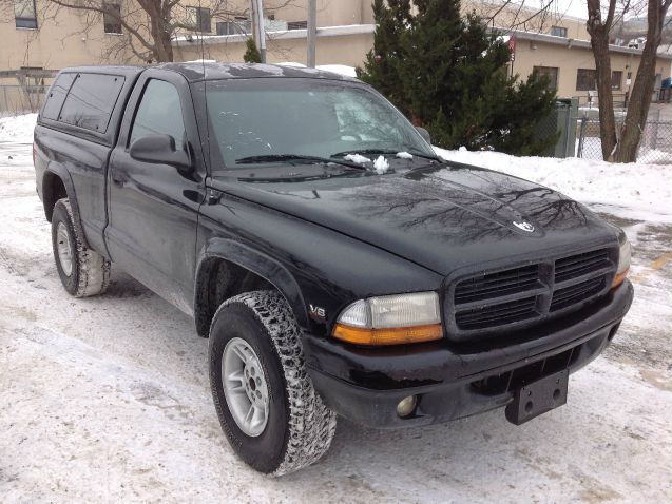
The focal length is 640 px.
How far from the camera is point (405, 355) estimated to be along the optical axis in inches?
94.0

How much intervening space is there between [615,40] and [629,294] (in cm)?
4296

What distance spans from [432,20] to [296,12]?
87.4ft

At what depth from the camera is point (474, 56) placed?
1207 cm

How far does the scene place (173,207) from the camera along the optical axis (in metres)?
3.47

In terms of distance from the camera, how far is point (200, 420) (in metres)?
3.36

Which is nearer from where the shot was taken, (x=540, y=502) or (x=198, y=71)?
(x=540, y=502)

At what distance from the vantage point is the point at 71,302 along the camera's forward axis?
16.7 ft

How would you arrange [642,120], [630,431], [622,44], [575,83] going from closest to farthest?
[630,431] < [642,120] < [575,83] < [622,44]

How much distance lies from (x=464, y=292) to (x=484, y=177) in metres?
1.29

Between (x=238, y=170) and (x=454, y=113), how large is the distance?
31.4ft

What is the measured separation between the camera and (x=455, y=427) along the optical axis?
11.0ft

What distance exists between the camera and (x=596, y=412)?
349 centimetres

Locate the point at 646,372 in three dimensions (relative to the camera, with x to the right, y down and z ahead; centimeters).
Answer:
(191, 74, 395)

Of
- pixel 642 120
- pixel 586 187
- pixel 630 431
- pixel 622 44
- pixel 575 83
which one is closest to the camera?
pixel 630 431

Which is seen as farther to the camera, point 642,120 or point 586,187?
point 642,120

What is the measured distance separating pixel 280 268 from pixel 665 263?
4992 mm

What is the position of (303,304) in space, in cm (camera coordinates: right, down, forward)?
(-13, 21, 253)

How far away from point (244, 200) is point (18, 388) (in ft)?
5.92

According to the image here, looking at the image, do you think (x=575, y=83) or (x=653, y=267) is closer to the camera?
(x=653, y=267)

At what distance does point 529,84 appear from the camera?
38.2 ft

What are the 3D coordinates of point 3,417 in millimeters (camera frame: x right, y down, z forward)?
(-1730, 860, 3341)

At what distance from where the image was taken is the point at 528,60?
26337mm
